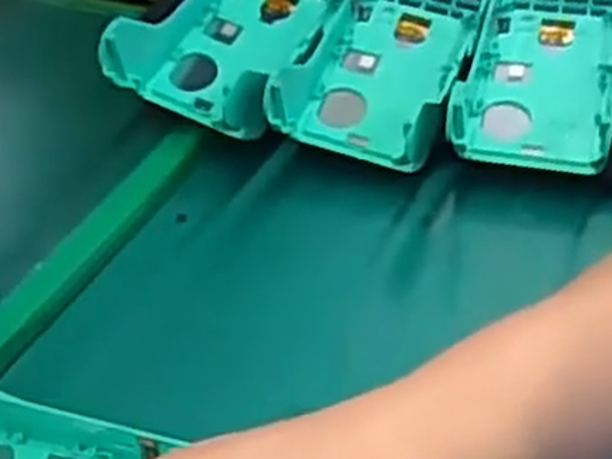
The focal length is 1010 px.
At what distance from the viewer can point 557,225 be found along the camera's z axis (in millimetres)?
514

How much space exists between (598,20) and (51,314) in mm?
333

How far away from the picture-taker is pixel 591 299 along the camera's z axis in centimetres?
28.9

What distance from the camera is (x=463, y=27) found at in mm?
573

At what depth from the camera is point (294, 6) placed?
597 millimetres

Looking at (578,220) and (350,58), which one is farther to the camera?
(350,58)

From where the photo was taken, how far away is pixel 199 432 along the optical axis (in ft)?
1.59

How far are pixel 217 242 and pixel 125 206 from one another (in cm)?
5.2

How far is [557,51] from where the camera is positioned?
21.96 inches

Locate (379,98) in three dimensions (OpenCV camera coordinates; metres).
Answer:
(0.040, -0.070, 0.555)

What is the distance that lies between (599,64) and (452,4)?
0.307ft

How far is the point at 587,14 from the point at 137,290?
0.956ft

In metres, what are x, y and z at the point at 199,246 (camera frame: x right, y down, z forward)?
(-0.055, 0.009, 0.529)

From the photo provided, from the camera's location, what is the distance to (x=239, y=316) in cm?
51.4

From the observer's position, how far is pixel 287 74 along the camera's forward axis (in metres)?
0.52

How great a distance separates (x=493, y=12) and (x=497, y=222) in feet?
0.41

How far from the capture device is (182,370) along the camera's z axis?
0.50 m

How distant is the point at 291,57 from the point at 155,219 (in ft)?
0.41

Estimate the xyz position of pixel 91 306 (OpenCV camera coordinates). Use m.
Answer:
(-0.105, 0.038, 0.500)
